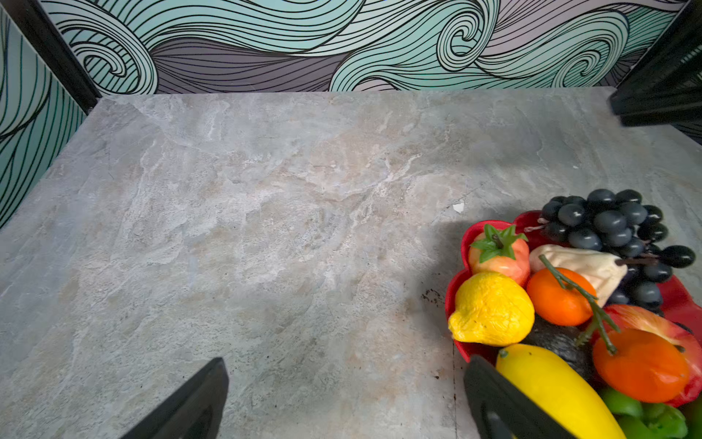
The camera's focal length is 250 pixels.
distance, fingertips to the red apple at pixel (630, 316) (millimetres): 260
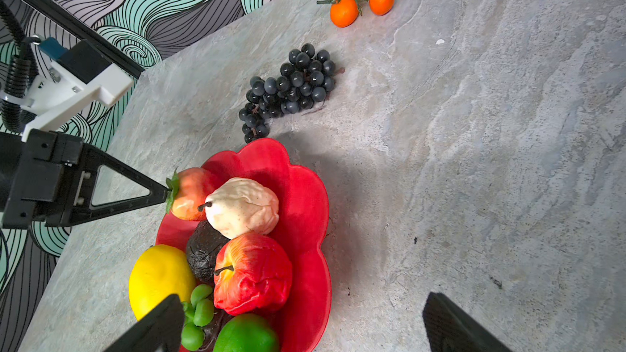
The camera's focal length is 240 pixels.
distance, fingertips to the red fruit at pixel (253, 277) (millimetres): 125
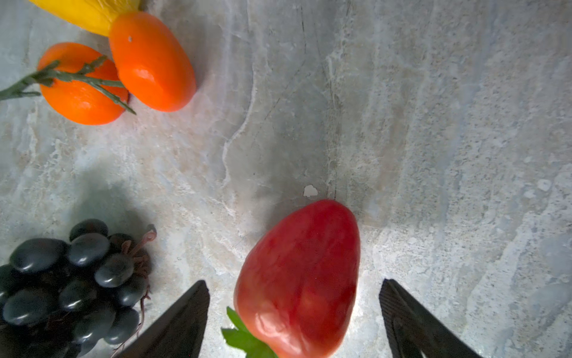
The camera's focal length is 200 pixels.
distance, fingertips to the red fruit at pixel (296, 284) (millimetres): 15
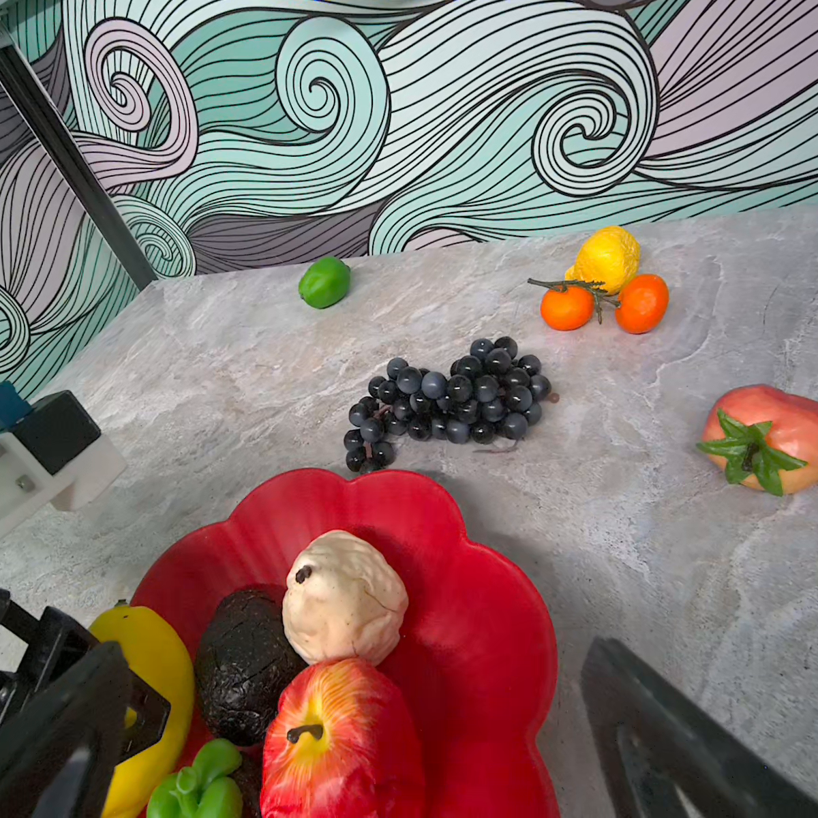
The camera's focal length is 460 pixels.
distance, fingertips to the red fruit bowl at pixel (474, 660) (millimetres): 175
